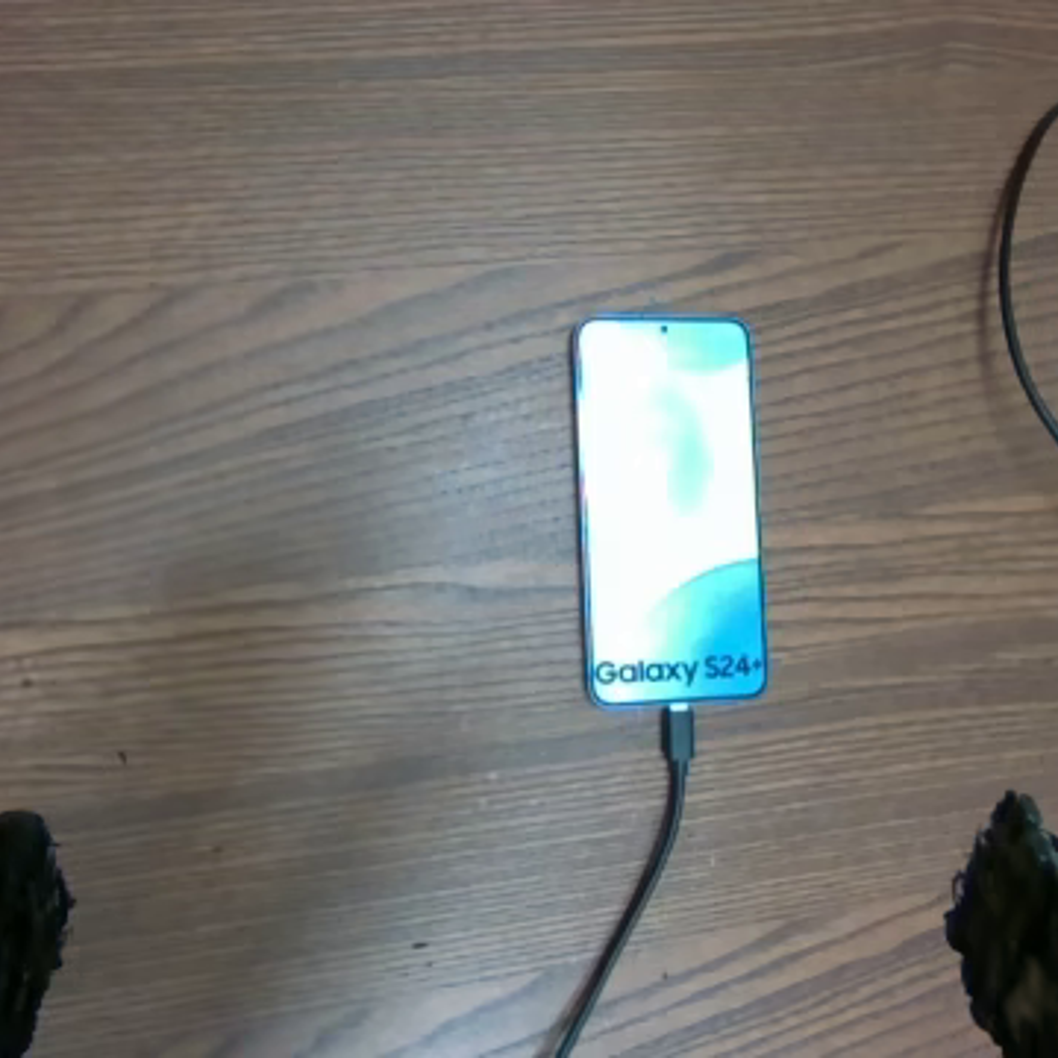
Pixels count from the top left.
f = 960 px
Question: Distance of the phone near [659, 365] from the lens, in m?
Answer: The camera sees the phone near [659, 365] at a depth of 0.399 m.

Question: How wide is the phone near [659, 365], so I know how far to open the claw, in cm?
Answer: The phone near [659, 365] measures 7.5 cm across.

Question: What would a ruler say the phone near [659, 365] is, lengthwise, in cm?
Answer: The span of the phone near [659, 365] along its longest direction is 15.8 cm.

